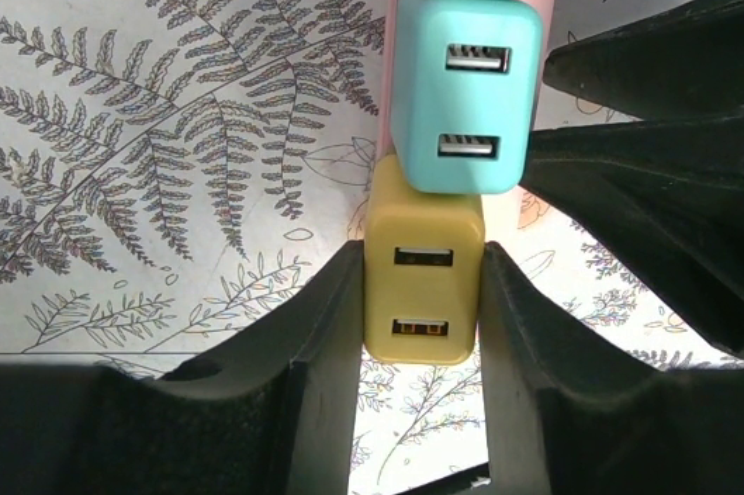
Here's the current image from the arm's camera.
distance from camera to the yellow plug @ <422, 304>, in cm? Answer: The yellow plug @ <422, 304> sits about 13.3 centimetres away.
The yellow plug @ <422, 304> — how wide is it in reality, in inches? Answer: That'd be about 1.0 inches.
